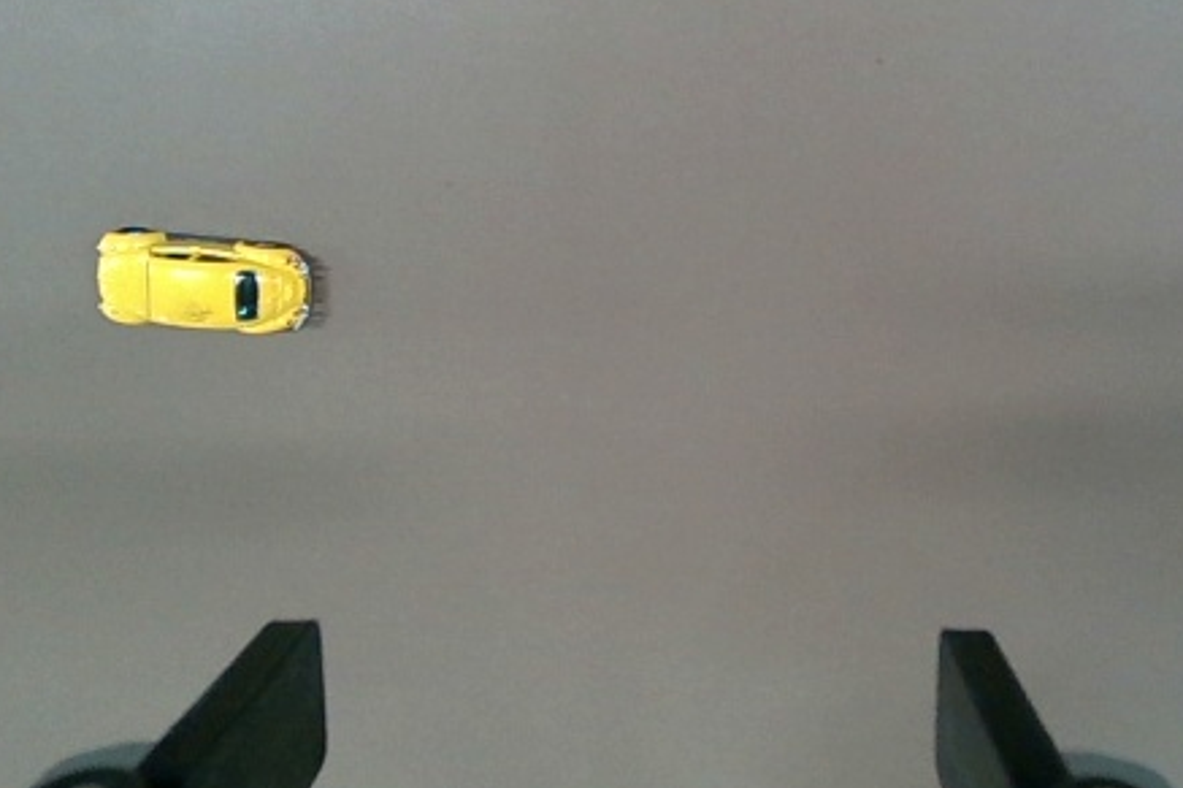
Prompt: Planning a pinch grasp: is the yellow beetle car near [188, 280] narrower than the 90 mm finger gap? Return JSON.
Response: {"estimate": true}

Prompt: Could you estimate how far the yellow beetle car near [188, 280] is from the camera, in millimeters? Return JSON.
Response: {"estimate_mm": 518}

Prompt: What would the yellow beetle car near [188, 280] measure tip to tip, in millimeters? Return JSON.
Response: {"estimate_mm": 104}

